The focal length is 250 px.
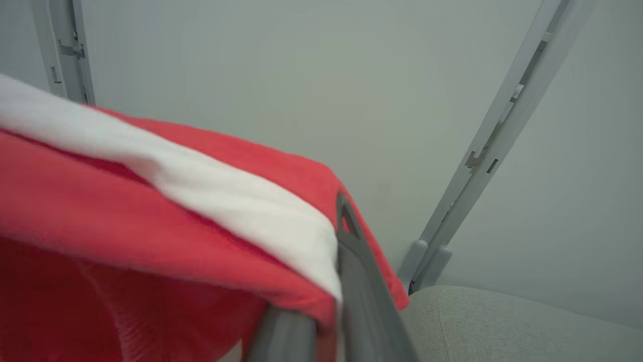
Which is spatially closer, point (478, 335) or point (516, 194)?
point (478, 335)

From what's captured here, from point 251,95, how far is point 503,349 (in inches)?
24.86

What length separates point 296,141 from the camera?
603mm

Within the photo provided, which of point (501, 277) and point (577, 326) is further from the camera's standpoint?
point (501, 277)

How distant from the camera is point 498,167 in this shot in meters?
0.546

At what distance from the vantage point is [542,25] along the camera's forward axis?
1.401 ft

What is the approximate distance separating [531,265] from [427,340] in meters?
0.502

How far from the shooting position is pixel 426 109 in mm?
523

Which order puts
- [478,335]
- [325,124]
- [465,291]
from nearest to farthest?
[478,335] < [465,291] < [325,124]

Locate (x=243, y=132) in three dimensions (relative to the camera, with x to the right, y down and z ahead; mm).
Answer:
(-193, -118, 615)

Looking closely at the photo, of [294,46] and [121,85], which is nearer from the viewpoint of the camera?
[294,46]

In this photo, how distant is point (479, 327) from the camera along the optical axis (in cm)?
33.3

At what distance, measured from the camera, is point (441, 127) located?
0.534 metres

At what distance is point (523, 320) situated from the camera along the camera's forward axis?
13.78 inches

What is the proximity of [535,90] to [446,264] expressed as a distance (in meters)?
0.462

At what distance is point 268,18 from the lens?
49.4 centimetres

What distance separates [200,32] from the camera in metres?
0.527

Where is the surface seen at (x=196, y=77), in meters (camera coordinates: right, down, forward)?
(-0.292, -0.241, 0.574)

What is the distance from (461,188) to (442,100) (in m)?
0.218

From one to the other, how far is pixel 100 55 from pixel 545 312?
1068mm

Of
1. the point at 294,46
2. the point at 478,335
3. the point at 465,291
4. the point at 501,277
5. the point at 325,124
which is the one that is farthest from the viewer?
the point at 501,277

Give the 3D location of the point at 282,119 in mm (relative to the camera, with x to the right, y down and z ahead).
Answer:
(-90, -143, 585)

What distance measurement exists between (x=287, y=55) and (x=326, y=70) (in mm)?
88
